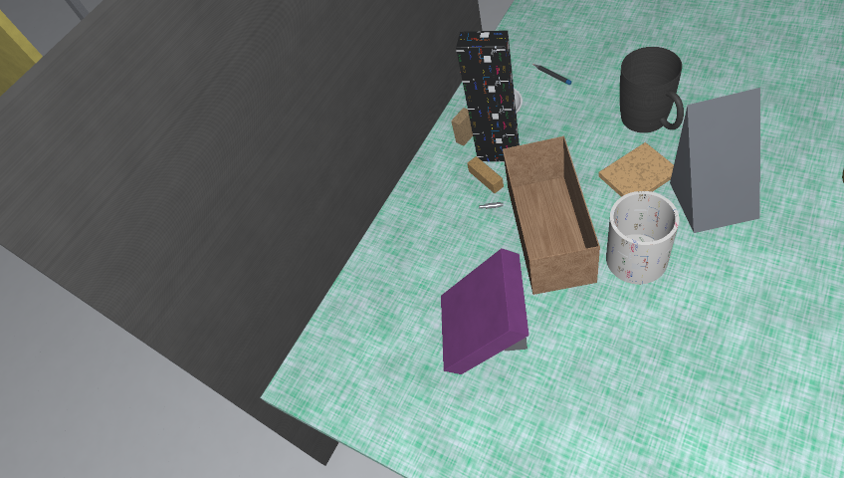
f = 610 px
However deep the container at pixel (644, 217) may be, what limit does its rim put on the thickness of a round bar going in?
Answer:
Roughly 76 mm.
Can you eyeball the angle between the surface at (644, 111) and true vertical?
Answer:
Roughly 3°.
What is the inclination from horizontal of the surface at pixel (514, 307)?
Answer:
Roughly 42°.
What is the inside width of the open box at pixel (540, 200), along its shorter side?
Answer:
Roughly 90 mm.
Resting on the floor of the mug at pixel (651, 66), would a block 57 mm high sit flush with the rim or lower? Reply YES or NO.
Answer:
YES.
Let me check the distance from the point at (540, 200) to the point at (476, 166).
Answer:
Roughly 121 mm.
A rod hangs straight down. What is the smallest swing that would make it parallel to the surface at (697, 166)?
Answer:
Roughly 30°.
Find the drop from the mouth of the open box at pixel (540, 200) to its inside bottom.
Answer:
Roughly 97 mm.
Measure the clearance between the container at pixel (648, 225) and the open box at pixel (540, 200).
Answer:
Roughly 21 mm.
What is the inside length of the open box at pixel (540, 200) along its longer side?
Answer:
Roughly 196 mm.
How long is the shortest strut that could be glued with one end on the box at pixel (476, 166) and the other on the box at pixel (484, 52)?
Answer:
Roughly 8 mm.
